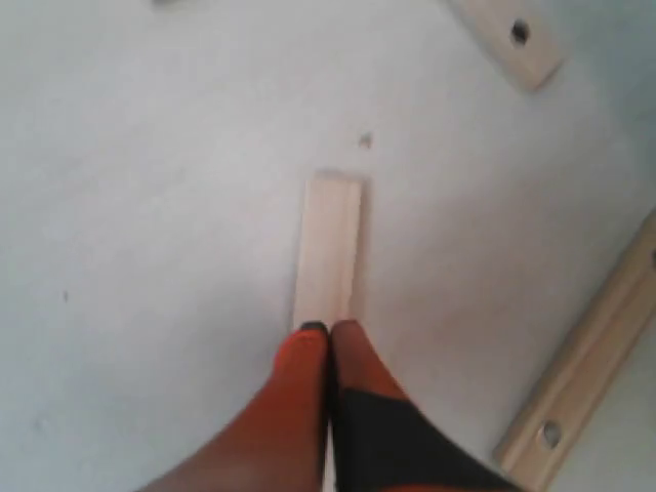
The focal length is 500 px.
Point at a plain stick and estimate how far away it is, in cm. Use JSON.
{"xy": [330, 241], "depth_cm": 16.0}
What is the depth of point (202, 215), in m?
0.152
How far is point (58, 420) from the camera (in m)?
0.134
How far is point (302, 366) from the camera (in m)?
0.093
